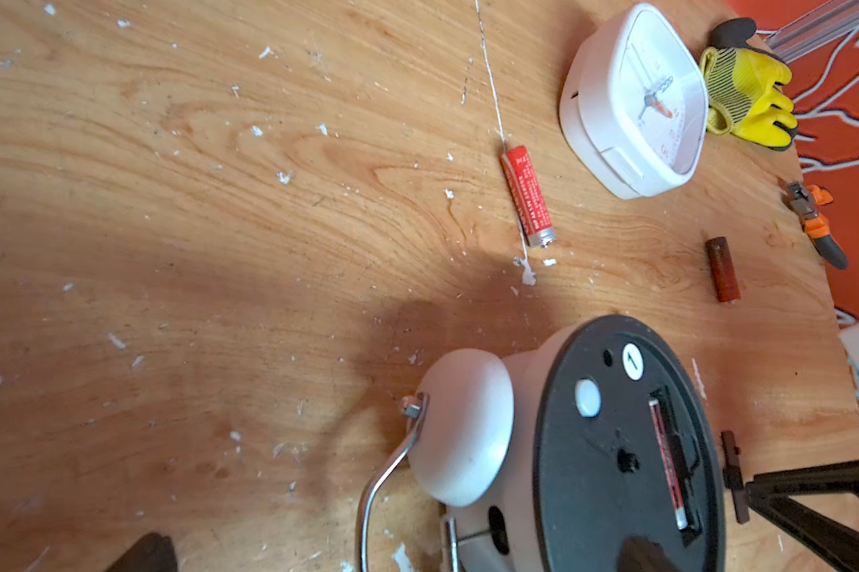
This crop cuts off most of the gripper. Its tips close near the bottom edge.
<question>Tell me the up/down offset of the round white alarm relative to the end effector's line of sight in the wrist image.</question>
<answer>Go 6.4cm up.</answer>
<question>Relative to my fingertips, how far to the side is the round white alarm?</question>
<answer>Best guess: 13.3cm to the right.</answer>
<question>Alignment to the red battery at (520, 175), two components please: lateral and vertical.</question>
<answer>Adjust 5.6cm to the right and 3.7cm up.</answer>
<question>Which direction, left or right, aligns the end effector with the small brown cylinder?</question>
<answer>Confirmed: right.</answer>
